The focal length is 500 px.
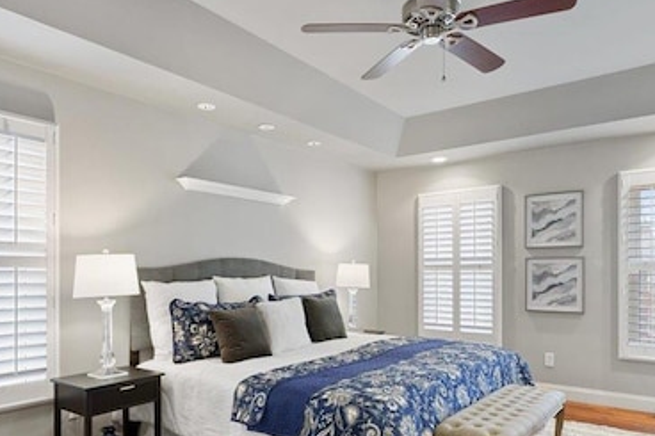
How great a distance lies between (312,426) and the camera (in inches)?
97.5

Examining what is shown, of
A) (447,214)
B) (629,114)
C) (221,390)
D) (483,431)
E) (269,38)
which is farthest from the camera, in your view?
(447,214)

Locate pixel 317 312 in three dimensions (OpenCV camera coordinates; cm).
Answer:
(-8, 82, 427)

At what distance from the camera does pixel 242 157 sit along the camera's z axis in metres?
4.81

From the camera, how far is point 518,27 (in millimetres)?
3481

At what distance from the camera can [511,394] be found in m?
3.11

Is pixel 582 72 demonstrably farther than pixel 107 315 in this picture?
Yes

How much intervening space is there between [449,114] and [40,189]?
12.4ft

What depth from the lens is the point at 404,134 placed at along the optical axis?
18.5ft

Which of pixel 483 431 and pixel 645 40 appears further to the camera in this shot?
pixel 645 40

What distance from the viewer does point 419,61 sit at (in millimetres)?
4066

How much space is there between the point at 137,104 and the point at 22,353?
1.97 metres

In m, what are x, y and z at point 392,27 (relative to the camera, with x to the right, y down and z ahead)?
(0.33, -0.94, 2.66)

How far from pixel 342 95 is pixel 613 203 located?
2.82 meters

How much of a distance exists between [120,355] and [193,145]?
71.3 inches

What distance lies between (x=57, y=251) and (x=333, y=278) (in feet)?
10.3

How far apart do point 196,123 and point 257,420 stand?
266 cm

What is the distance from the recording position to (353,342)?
4.12 meters

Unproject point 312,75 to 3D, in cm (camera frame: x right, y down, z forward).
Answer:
(-12, -114, 427)

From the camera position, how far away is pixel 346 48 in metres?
3.79

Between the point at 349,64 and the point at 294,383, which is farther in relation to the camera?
the point at 349,64

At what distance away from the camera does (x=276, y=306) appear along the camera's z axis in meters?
3.87

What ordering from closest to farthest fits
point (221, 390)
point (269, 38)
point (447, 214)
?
1. point (221, 390)
2. point (269, 38)
3. point (447, 214)
